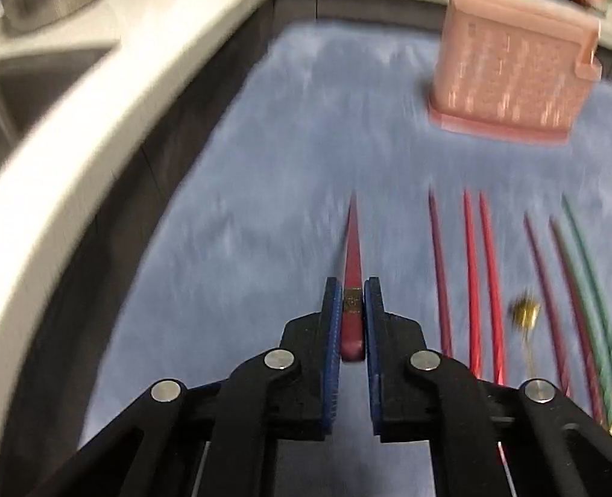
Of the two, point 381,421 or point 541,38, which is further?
point 541,38

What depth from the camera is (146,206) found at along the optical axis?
40.4 cm

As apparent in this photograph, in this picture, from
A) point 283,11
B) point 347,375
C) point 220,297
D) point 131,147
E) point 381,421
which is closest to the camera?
point 381,421

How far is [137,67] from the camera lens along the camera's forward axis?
0.353 metres

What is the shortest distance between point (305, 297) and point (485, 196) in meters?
0.193

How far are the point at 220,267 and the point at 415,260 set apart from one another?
0.509 ft

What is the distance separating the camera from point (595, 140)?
0.361 m

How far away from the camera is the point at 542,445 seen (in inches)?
2.06

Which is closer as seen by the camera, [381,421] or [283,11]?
[381,421]

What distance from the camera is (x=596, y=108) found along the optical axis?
39.9cm

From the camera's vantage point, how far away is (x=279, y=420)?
0.240ft

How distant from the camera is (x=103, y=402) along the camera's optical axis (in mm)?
234

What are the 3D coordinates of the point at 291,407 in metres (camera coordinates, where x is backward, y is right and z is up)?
(-0.075, -0.004, -0.035)

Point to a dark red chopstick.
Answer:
(353,253)

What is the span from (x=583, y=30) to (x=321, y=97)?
1.075 feet

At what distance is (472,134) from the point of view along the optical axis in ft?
1.199

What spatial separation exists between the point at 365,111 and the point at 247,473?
0.392 meters

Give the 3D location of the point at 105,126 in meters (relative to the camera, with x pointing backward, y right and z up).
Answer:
(-0.295, -0.189, 0.104)
